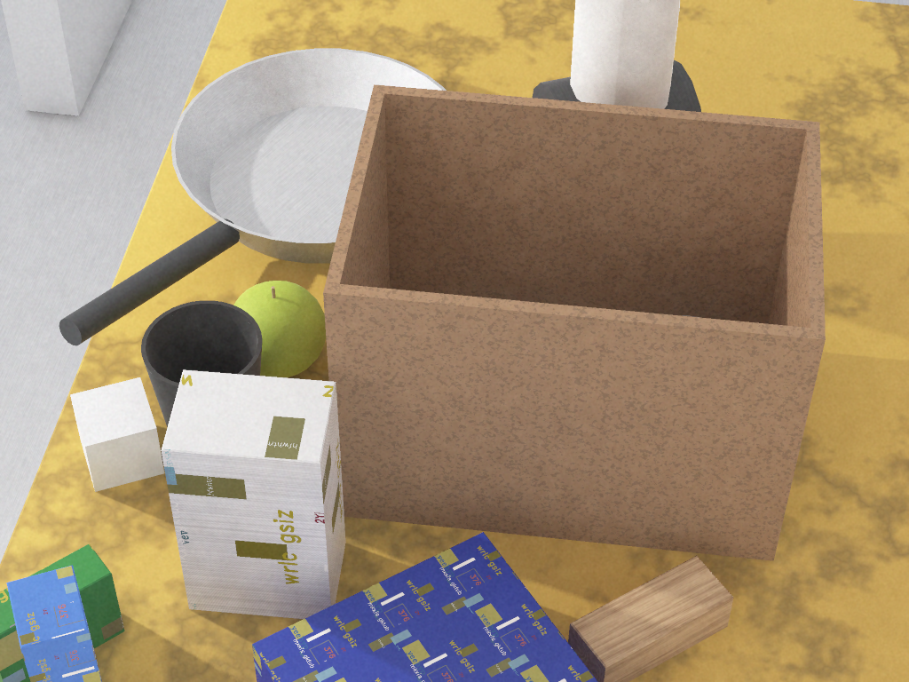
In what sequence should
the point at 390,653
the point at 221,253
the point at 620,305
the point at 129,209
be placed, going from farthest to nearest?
the point at 129,209
the point at 221,253
the point at 620,305
the point at 390,653

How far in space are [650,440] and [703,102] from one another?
1.632 feet

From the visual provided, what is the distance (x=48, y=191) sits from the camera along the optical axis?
2.686 metres

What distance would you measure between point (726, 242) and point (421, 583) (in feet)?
1.112

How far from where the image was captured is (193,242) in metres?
1.346

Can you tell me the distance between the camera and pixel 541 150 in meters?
1.223

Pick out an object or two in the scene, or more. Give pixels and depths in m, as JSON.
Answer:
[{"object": "box", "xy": [256, 493], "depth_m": 1.081}, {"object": "cube", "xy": [117, 433], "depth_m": 1.219}]

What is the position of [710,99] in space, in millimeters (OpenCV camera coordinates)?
(222, -209, 1547)

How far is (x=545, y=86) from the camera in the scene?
1.286 meters

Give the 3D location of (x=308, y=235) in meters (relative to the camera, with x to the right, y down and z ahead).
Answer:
(-0.116, -0.084, 1.421)

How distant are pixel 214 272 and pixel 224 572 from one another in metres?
0.326

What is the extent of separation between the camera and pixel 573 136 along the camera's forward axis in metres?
1.210

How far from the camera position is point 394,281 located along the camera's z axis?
1334 mm

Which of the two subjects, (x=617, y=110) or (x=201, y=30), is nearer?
(x=617, y=110)

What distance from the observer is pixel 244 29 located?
160.9 cm

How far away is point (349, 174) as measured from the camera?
57.91 inches

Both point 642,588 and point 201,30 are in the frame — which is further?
point 201,30

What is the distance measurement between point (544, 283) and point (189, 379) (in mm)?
324
